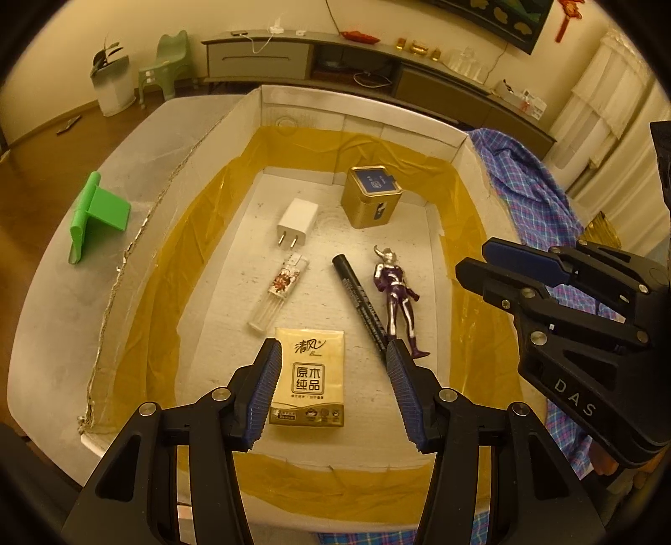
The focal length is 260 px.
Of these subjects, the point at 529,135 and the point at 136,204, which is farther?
the point at 529,135

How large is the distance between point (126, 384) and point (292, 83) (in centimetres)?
157.5

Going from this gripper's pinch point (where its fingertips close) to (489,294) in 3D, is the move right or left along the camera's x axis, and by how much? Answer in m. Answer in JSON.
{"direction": "right", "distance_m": 0.075}

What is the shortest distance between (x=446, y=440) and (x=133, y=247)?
14.9 centimetres

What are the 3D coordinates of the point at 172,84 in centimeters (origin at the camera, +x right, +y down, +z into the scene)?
(-103.1, -126.2, 108.1)

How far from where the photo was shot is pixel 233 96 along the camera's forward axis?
419 mm

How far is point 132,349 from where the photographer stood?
4.26 inches

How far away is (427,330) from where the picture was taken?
0.770 feet

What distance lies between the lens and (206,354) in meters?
0.194

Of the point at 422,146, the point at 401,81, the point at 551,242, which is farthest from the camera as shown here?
the point at 401,81

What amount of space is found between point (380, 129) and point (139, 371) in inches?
11.31

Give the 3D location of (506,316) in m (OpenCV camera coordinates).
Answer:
(0.118, 0.026, 0.144)

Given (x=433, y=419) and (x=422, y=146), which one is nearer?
(x=433, y=419)

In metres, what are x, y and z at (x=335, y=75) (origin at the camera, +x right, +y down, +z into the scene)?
(0.023, -1.140, 1.128)

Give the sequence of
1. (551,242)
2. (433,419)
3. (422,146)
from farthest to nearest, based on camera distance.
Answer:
(551,242), (422,146), (433,419)

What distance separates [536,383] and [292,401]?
5.87 inches

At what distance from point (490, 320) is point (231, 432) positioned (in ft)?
0.577

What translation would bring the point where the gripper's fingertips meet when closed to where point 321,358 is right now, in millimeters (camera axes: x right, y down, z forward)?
(-7, 24, 52)

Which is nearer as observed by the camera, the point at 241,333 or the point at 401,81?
the point at 241,333

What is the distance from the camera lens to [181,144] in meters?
0.322

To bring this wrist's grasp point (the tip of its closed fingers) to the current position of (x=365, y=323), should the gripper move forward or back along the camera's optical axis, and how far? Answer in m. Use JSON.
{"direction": "forward", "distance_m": 0.092}

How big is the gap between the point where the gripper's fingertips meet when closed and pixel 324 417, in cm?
7.0

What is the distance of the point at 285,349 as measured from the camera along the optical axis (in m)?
0.182

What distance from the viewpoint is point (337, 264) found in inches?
9.57

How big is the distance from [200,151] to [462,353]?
24.9 cm

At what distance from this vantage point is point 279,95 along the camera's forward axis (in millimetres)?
207

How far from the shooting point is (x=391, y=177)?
0.256 m
